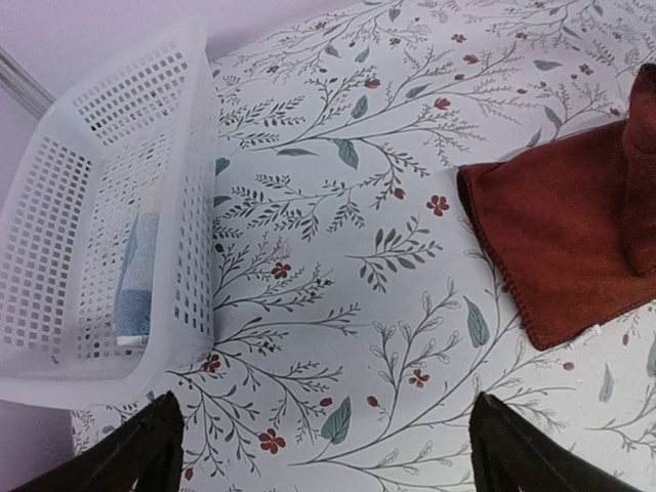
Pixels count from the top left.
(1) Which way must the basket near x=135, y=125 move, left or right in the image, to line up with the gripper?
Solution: Right
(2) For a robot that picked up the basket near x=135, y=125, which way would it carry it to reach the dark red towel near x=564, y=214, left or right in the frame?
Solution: Right
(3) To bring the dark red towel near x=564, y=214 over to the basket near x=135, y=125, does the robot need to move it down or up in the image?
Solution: Up
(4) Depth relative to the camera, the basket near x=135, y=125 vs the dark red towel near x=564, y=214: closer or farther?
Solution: Farther
